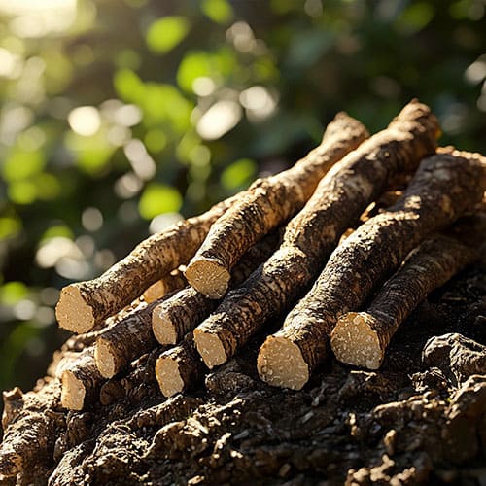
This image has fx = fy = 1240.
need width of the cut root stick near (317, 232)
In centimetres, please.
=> 1.9
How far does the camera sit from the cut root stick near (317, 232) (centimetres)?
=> 48.5
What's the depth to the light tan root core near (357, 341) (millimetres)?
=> 440
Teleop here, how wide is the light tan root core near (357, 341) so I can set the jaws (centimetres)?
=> 2.2
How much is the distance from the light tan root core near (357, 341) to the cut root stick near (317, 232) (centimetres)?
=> 6.1
